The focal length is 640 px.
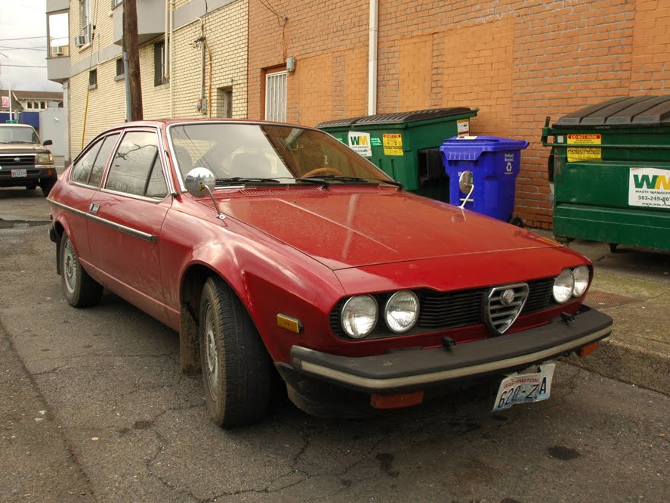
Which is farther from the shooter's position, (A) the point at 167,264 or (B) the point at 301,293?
(A) the point at 167,264

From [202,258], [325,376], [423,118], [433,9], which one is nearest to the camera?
[325,376]

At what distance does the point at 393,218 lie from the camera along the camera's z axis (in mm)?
3293

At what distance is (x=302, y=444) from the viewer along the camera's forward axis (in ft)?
9.64

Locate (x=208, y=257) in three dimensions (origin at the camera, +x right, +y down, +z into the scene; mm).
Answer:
(-591, 28, 2986)

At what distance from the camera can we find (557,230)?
6.11 meters

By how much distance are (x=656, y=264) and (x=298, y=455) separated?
4.71 metres

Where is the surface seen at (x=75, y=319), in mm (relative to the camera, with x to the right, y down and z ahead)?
(-2006, 526, 4956)

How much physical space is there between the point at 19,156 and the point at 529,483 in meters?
14.8

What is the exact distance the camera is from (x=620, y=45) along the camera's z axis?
6.77m

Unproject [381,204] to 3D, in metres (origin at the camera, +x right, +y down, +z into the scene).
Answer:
(0.27, -0.27, 3.64)

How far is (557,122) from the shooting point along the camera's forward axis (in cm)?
593

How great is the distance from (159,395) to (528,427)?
194 centimetres

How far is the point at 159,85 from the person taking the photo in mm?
18468

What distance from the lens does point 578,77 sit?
23.7 feet

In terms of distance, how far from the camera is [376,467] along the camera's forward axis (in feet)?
9.01

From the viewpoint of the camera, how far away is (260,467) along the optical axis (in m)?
2.74

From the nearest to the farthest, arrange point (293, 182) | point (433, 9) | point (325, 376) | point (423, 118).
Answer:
point (325, 376) → point (293, 182) → point (423, 118) → point (433, 9)

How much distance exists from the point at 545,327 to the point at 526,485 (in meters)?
0.68

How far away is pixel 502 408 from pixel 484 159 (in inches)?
180

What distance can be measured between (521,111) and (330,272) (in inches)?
242

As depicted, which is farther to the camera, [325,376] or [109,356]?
[109,356]
